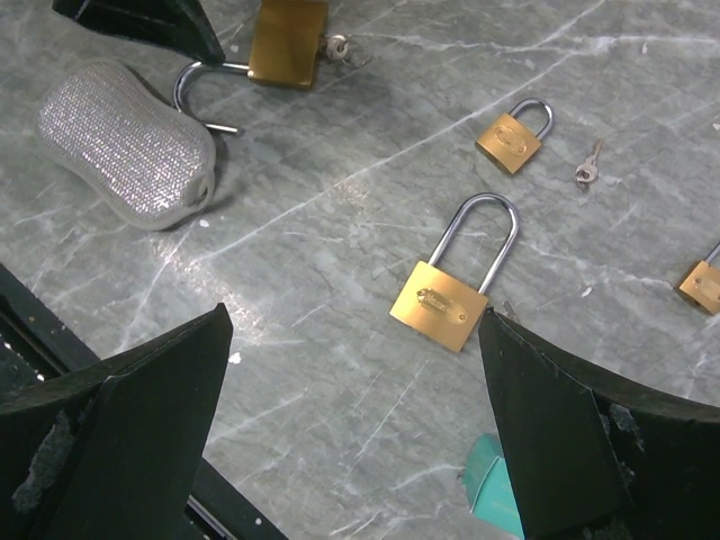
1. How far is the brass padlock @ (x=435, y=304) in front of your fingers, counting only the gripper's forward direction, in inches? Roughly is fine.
4
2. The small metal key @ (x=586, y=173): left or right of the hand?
right
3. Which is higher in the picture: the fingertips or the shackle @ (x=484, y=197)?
The shackle @ (x=484, y=197).
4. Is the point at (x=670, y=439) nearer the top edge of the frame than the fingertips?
No.
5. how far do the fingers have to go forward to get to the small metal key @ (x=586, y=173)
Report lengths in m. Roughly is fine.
0.18
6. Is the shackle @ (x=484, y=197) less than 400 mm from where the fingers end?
Yes.
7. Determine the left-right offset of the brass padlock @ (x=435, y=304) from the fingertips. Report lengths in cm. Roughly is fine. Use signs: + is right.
5
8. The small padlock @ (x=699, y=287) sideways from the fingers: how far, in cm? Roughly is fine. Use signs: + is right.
23
